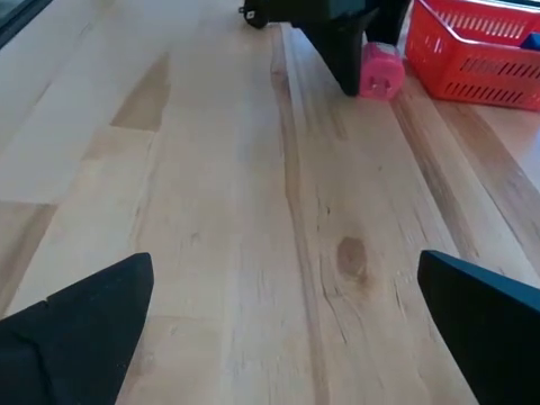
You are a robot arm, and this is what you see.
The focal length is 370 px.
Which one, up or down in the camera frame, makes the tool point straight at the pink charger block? up
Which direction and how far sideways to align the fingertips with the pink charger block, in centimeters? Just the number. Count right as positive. 9.0
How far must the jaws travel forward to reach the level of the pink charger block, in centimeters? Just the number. 22.4
